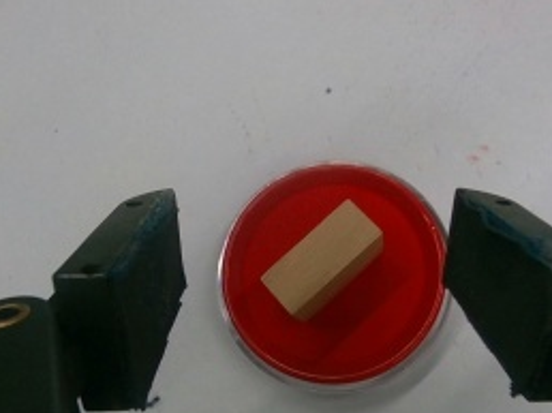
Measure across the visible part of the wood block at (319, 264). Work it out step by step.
True size ≈ 3.6 cm
Opposite edges: (279, 302), (369, 220)
Size in pixels = sqrt((369 - 279)^2 + (302 - 220)^2) = 122 px
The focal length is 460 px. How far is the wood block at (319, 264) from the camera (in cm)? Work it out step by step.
Distance = focal length * true size / size in pixels = 460 * 3.6 / 122 = 13.6 cm
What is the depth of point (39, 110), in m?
0.21
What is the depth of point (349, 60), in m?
0.19
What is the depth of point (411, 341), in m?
0.14
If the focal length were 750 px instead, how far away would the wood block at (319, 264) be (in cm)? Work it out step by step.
Distance = focal length * true size / size in pixels = 750 * 3.6 / 122 = 22.1 cm
